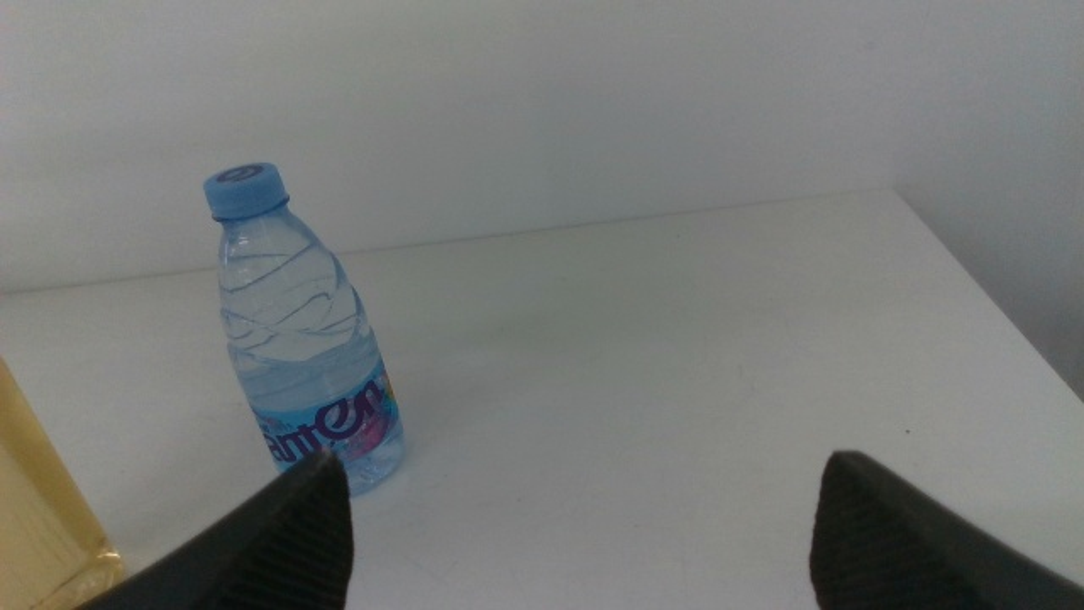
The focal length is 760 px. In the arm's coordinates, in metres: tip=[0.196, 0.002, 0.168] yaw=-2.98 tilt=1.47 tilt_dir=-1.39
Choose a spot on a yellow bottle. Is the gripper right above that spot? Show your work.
Yellow bottle: at (61, 566)
Going straight down, the gripper lands: below the image
Offset right in the image ≈ -0.244 m
Offset up in the image ≈ 0.159 m
Image right, in the arm's axes = (cos(yaw), sin(yaw)) = (cos(-2.98), sin(-2.98)) = (-0.987, -0.161)
Image up, in the arm's axes = (-sin(yaw), cos(yaw)) = (0.161, -0.987)
Move = offset right * image right + offset up * image up = -0.244 * (-0.987, -0.161) + 0.159 * (0.161, -0.987) = (0.266, -0.118) m
Target = tip + move = (0.196, 0.002) + (0.266, -0.118) = (0.462, -0.116) m
Length of the move = sqrt(0.266^2 + (-0.118)^2) = 0.291 m
Lined up (within 0.02 m)? 0.291 >= 0.02, so no
